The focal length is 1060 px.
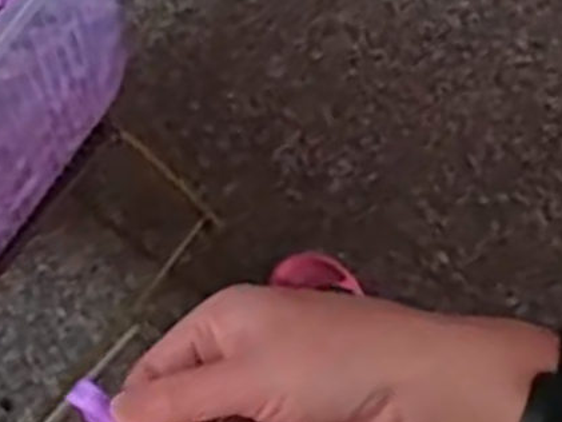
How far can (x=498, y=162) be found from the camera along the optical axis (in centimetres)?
126.9

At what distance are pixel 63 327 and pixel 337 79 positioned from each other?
453 mm

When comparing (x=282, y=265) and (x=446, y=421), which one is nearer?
(x=446, y=421)

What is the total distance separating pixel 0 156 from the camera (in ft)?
2.518

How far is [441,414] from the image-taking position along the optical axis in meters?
0.352

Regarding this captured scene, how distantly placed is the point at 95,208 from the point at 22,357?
19.7cm

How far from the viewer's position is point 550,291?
118.6cm

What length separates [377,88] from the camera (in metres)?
1.333

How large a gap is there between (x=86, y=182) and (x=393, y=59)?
1.373ft

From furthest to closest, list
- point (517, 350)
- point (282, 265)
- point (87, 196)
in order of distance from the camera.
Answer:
point (87, 196) → point (282, 265) → point (517, 350)

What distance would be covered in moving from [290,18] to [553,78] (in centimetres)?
34.1

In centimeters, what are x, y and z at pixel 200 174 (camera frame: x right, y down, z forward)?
(-9.4, -4.3, 124.1)

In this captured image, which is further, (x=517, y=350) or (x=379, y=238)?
(x=379, y=238)

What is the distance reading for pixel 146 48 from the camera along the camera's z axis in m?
1.373

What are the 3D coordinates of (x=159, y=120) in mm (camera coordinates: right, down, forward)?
(-150, -111, 1314)

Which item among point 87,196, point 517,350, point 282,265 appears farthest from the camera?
point 87,196

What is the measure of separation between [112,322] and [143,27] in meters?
0.416

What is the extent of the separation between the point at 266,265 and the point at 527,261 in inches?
11.67

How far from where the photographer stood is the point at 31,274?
1234 mm

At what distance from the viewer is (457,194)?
4.090 feet

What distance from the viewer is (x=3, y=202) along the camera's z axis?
0.796m

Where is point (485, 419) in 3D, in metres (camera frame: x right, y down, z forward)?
(0.067, 0.069, 0.347)

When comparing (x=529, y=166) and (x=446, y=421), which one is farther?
(x=529, y=166)
